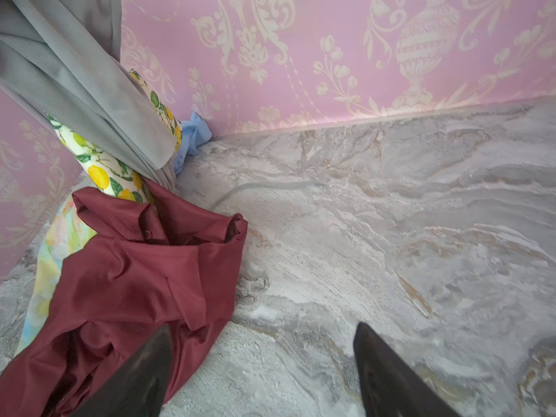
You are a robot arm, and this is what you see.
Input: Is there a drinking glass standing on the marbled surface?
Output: No, there is not.
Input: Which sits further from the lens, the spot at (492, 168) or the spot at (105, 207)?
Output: the spot at (492, 168)
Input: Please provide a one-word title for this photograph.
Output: Textiles
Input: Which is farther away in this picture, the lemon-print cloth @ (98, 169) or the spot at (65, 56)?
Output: the lemon-print cloth @ (98, 169)
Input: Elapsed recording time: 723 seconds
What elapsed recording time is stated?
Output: The stated elapsed recording time is 723 seconds.
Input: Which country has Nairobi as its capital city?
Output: Nairobi is the capital city of Kenya.
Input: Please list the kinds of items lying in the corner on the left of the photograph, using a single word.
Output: Fabrics
